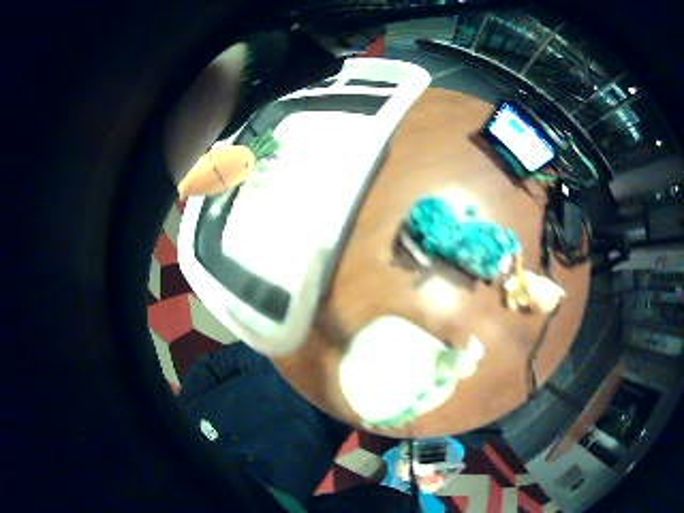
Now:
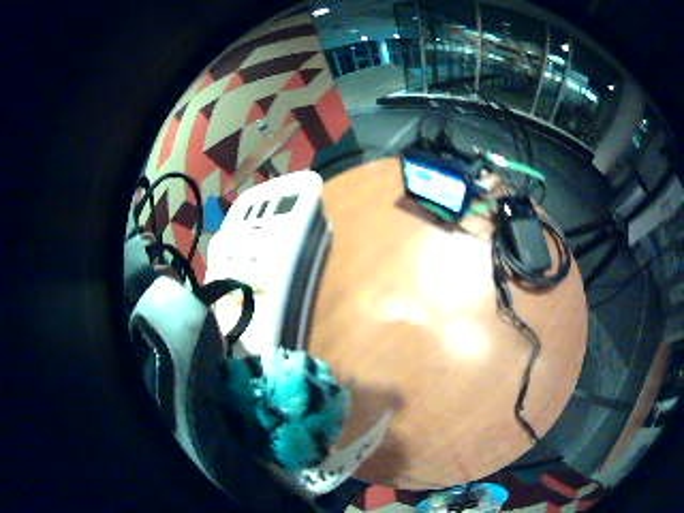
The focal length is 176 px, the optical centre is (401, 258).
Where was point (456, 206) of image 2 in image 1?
[532, 166]
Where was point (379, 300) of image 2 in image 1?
hidden
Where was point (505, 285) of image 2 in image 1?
[549, 248]
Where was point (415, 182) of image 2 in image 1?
[502, 128]
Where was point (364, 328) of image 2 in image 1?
hidden
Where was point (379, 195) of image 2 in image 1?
[450, 122]
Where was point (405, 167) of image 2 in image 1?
[499, 111]
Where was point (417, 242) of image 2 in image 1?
[487, 181]
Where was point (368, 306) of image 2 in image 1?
hidden
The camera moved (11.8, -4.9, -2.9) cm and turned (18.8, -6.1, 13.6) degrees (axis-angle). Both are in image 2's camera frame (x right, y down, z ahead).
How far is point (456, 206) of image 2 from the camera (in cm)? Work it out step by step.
In image 1: (532, 166)
Lens distortion: too large to triangulate
Estimated depth ~ 26.1 cm
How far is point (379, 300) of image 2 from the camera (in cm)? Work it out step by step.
In image 1: hidden, so can't triangulate
Estimated depth ~ 27.1 cm
